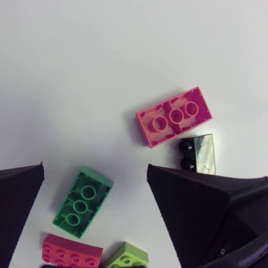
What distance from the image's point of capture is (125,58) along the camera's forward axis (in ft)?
0.53

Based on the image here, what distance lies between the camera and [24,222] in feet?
0.23

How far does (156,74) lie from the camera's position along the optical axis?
0.534 feet

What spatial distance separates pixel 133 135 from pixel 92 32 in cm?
12.3

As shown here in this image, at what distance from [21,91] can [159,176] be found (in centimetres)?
16.8

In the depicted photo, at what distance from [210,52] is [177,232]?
7.16 inches

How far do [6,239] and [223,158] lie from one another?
0.19 m

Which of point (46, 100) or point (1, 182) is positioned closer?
point (1, 182)

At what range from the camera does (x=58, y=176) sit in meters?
0.15

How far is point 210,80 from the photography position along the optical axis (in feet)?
0.54

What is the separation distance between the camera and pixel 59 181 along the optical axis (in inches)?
6.06

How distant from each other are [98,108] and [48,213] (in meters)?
0.12

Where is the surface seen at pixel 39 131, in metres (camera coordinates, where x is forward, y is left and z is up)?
(0.155, 0.097, 0.002)

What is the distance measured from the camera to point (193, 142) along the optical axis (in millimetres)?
131

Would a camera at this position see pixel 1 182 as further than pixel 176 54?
No

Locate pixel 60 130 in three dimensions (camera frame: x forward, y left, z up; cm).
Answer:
(15.6, 7.2, 0.3)

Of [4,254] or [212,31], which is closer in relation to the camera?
[4,254]

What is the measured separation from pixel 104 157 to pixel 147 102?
0.214ft

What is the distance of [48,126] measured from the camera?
0.16 m

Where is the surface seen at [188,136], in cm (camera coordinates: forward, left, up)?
(16.2, -5.4, -0.3)

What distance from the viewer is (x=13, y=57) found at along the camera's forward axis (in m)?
0.16
